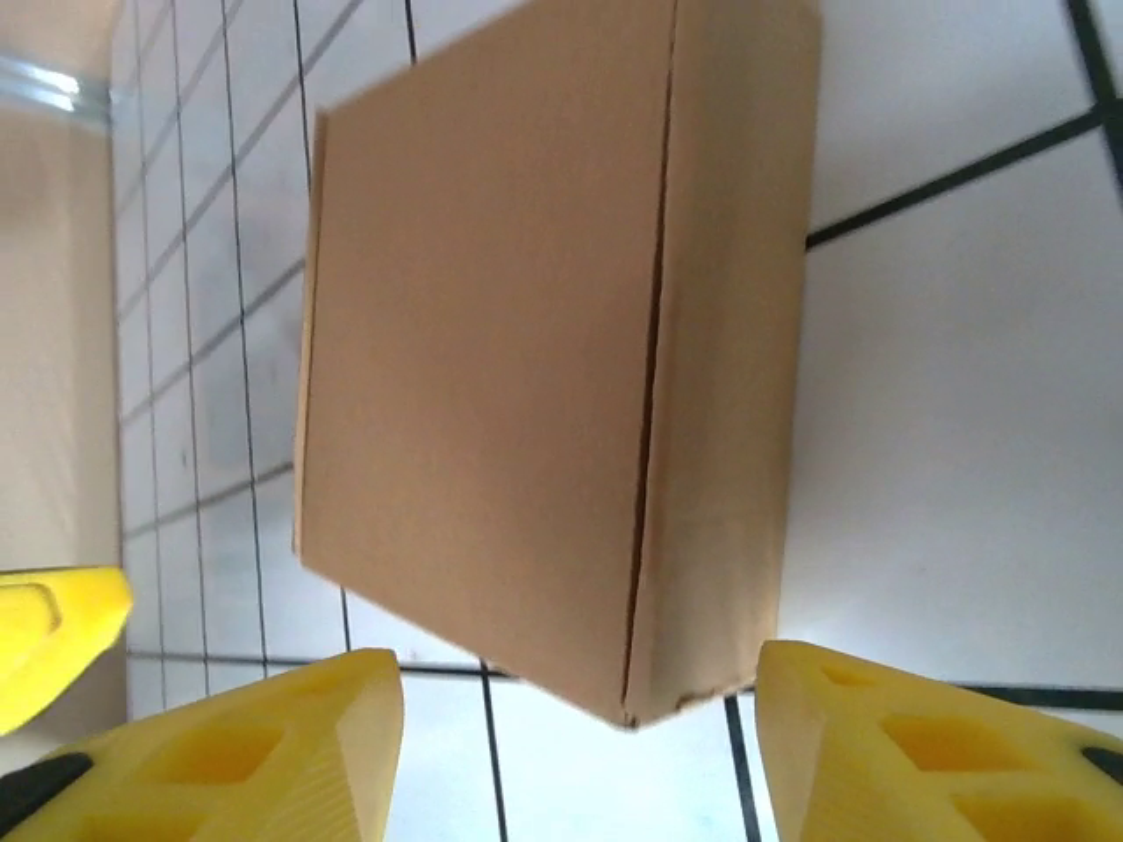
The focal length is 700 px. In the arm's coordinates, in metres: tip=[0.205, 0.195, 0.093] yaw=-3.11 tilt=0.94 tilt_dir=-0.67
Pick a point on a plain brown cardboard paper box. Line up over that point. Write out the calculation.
Plain brown cardboard paper box: at (558, 211)
Where the gripper would land: (853, 604)
Gap right in the picture ≈ -0.036 m
Gap up in the picture ≈ 0.085 m
Picture right, in the arm's axes = (cos(yaw), sin(yaw)) = (cos(-3.11), sin(-3.11)) = (-1.000, -0.032)
Picture up, in the arm's axes = (-sin(yaw), cos(yaw)) = (0.032, -1.000)
Move = gap right × picture right + gap up × picture up = -0.036 × (-1.000, -0.032) + 0.085 × (0.032, -1.000) = (0.039, -0.084) m
Goal = tip + move = (0.205, 0.195) + (0.039, -0.084) = (0.244, 0.111) m
Distance to move = √(0.039² + (-0.084)²) = 0.093 m
Lined up before moving (within 0.02 m)? 0.093 ≥ 0.02, so no
